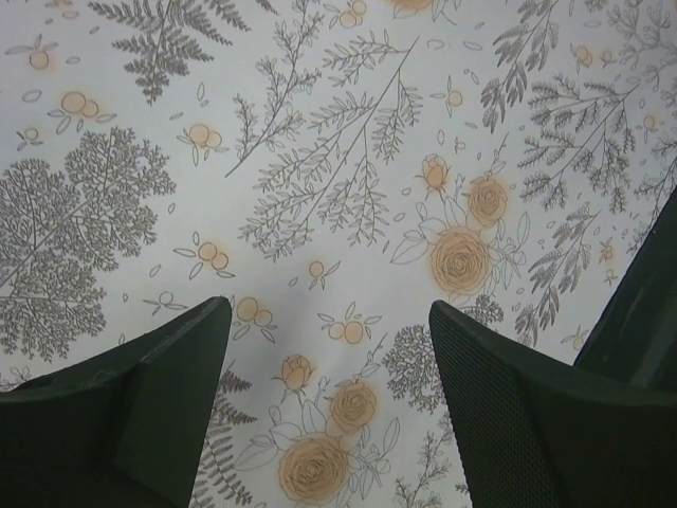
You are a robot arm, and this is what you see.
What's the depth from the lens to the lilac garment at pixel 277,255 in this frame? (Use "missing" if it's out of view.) missing
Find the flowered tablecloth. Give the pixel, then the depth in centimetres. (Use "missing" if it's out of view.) 318,159, 22.9 centimetres
